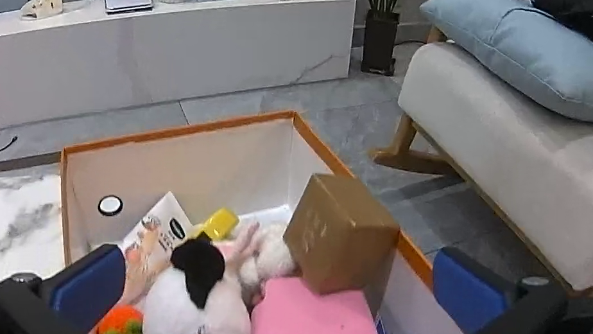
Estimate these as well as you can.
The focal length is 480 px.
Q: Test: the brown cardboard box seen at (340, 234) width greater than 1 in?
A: Yes
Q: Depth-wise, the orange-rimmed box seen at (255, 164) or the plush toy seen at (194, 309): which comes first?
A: plush toy
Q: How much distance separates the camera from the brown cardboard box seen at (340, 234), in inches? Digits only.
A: 11.2
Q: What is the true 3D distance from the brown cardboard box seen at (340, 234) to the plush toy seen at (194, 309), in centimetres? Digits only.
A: 9.7
